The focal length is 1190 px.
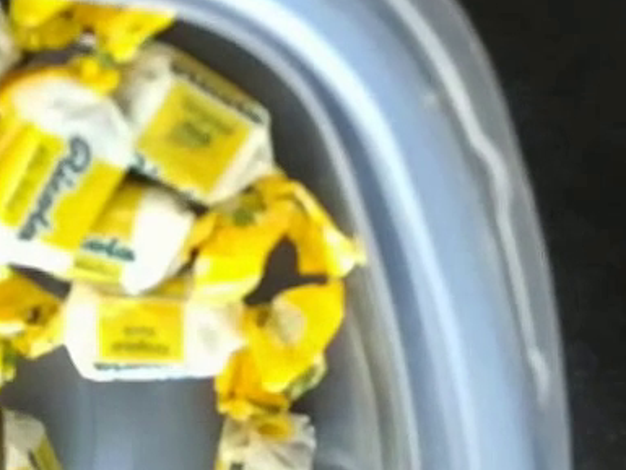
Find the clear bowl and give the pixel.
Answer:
(447, 248)

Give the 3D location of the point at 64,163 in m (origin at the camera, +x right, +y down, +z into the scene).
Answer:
(-0.031, -0.009, 0.149)

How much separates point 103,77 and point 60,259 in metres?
0.024

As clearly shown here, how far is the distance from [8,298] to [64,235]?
18 mm

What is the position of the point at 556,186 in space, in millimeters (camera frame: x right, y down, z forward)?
(33, -6, 174)

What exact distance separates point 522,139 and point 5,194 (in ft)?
0.232

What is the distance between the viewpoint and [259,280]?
173 mm

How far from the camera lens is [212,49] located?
15.6cm

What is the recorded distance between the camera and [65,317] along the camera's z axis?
16.6cm

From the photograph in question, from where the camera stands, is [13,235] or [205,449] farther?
[205,449]

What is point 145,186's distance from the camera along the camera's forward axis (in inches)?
6.21

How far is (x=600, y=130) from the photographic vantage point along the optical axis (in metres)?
0.171

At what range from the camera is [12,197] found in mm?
148

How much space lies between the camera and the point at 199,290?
0.163 m

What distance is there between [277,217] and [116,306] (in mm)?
26

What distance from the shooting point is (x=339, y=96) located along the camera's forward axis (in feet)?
0.454
